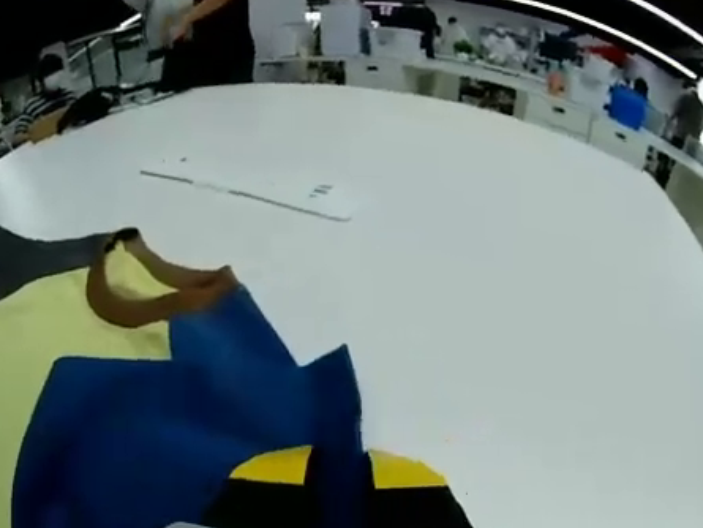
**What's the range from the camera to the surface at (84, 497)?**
74 millimetres

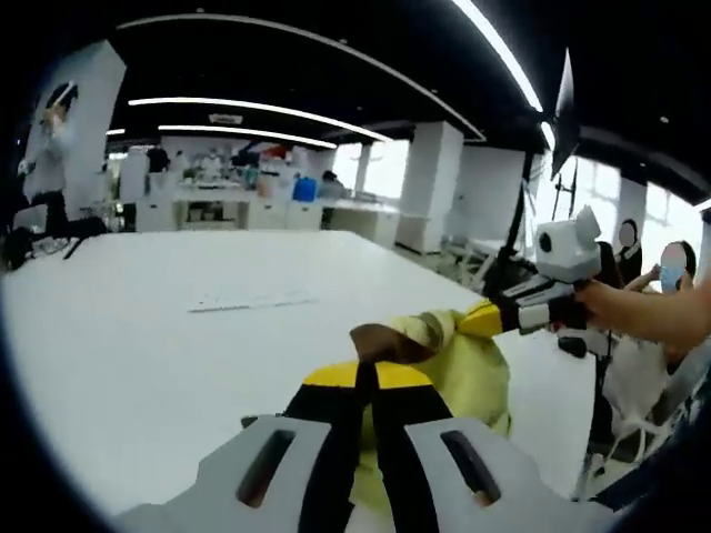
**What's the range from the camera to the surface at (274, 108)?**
3856 millimetres

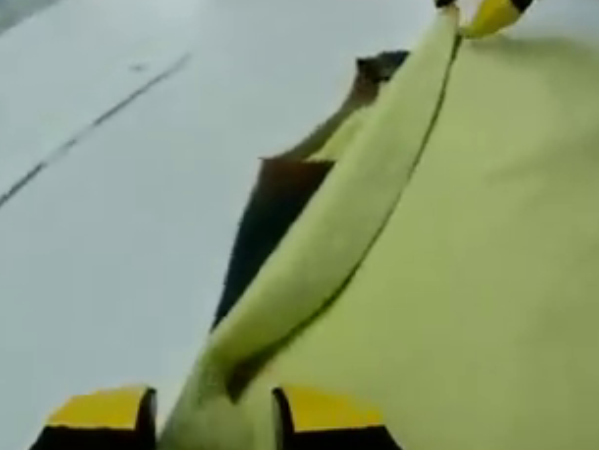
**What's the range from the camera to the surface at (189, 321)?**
164 millimetres

